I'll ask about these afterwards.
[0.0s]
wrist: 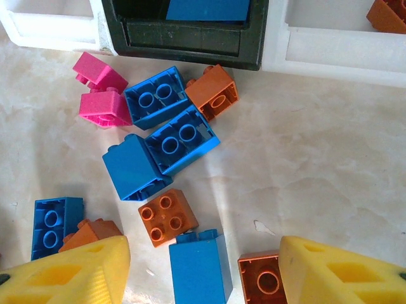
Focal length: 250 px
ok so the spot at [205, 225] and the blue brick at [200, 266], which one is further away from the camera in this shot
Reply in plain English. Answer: The more distant is the spot at [205, 225].
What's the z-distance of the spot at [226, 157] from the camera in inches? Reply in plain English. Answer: Its depth is about 7.7 inches.
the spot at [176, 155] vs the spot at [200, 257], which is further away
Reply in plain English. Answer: It's the spot at [176, 155].
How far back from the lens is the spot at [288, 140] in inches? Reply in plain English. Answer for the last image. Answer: Estimated at 7.3 inches.
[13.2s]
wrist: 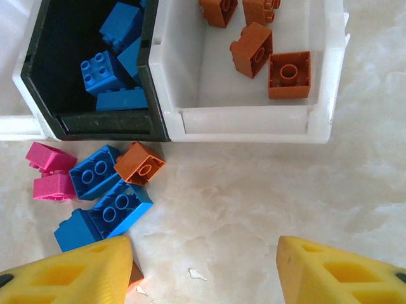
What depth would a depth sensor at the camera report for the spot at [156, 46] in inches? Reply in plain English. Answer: Roughly 6.7 inches.
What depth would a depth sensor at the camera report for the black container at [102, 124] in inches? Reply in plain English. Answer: Roughly 8.7 inches from the viewpoint.
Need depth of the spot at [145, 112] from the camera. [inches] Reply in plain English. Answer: About 8.0 inches from the camera.
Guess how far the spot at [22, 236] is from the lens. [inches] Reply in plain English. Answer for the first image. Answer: 9.0 inches, roughly.
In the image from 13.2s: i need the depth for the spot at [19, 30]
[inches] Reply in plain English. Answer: Roughly 12.3 inches from the viewpoint.
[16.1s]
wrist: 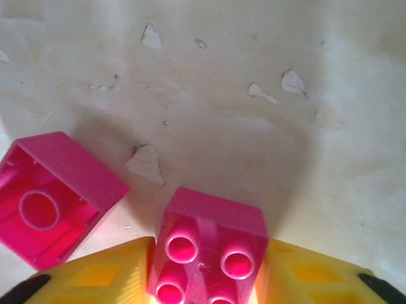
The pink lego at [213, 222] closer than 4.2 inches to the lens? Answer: yes
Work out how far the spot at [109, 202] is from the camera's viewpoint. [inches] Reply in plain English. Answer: Close to 3.0 inches.
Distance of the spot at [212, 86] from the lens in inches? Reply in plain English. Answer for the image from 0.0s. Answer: Maybe 6.9 inches.
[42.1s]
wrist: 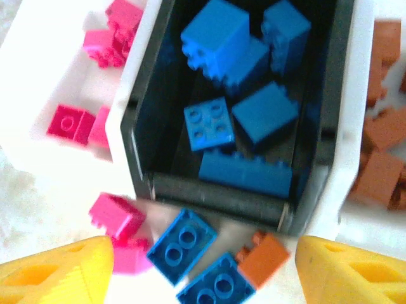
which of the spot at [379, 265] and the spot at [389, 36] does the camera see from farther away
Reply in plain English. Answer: The spot at [389, 36] lies farther out.
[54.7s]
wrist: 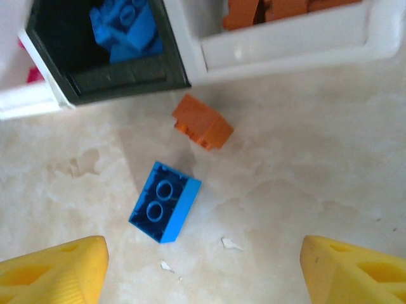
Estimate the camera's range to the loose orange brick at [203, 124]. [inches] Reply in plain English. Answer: Approximately 6.3 inches.
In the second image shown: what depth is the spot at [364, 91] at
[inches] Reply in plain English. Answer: Estimated at 7.9 inches.
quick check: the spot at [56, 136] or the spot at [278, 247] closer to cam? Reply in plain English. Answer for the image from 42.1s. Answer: I'd say the spot at [278, 247].
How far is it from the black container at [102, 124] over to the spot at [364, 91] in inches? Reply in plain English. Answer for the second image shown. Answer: Roughly 8.8 inches in a straight line.
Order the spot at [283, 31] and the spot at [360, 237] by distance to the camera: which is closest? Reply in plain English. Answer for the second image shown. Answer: The spot at [360, 237] is closer.
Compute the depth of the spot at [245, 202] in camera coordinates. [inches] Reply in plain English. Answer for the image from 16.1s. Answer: It's 3.5 inches away.
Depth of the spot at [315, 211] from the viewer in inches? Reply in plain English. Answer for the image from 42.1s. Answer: 5.6 inches, roughly.
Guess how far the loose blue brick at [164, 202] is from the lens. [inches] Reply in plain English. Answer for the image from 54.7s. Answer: Around 6.8 inches.
